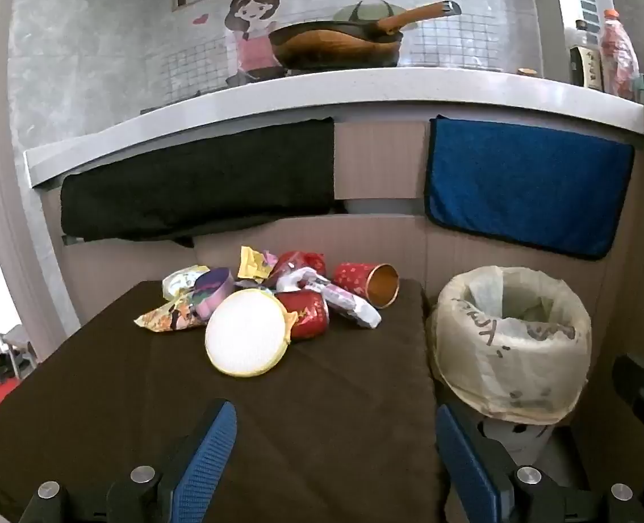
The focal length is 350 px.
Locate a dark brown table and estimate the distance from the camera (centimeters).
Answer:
(277, 467), 25.6 centimeters

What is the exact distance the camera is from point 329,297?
459 millimetres

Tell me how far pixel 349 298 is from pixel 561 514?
391mm

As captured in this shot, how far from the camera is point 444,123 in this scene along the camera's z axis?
483 millimetres

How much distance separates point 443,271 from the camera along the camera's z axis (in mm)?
576

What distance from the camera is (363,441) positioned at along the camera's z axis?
0.278 metres

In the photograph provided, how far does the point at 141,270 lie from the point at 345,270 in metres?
0.481

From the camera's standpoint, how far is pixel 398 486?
22.9 cm

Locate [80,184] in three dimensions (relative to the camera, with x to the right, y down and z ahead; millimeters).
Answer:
(-542, -195, 642)

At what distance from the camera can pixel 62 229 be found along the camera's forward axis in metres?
0.671

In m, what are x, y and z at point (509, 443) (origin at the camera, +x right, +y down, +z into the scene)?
(0.265, 0.248, 0.389)

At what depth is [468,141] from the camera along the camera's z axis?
1.589 feet

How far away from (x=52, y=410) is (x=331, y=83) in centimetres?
59.9

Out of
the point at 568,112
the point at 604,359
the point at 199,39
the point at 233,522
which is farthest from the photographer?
the point at 199,39

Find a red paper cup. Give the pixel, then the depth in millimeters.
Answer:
(368, 284), 481 millimeters

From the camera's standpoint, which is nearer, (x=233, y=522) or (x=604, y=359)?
(x=233, y=522)

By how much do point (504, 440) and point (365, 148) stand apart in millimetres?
481

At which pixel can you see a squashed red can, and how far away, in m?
[305,313], 0.421 m

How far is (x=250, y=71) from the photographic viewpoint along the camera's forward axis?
103.8 centimetres
